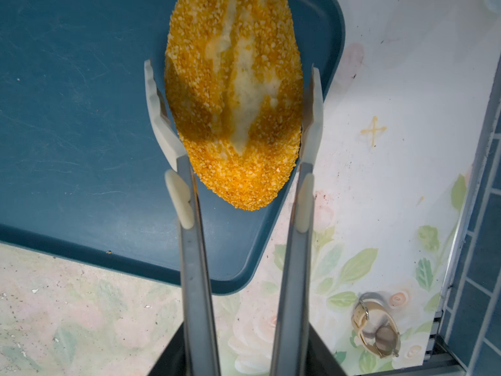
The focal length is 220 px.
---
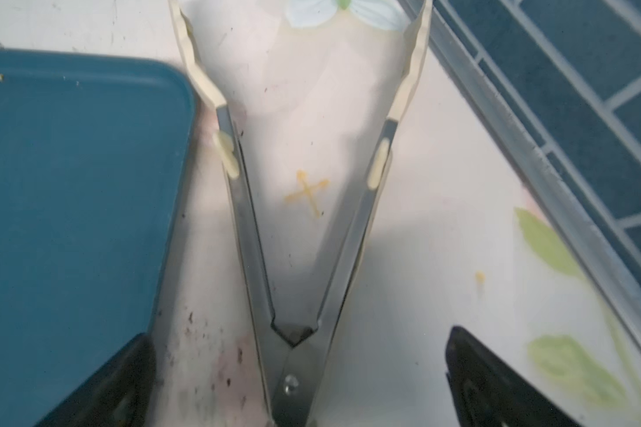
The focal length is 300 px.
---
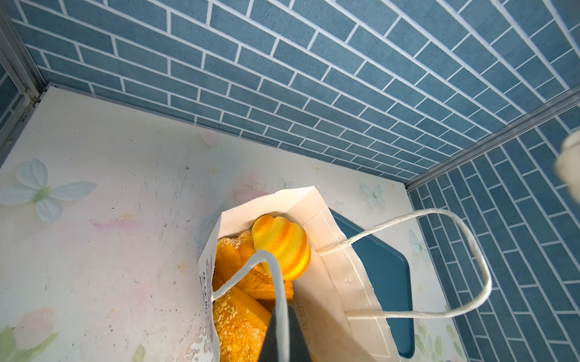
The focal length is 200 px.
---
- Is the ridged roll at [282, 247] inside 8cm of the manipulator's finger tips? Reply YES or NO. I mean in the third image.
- NO
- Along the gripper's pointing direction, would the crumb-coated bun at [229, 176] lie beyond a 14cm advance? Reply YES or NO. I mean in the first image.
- NO
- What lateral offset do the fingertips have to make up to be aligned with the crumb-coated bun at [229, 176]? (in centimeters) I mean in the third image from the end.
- 0.8cm left, roughly.
